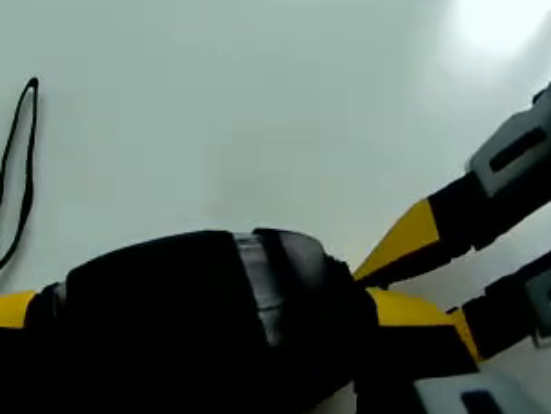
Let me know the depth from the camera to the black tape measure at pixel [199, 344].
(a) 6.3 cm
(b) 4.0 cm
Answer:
(a) 6.3 cm
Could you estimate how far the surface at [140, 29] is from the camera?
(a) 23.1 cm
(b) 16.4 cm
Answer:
(a) 23.1 cm
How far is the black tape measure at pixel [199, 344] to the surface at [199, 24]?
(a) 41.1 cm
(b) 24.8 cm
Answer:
(b) 24.8 cm
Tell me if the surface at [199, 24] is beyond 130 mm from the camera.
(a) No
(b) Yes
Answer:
(b) Yes
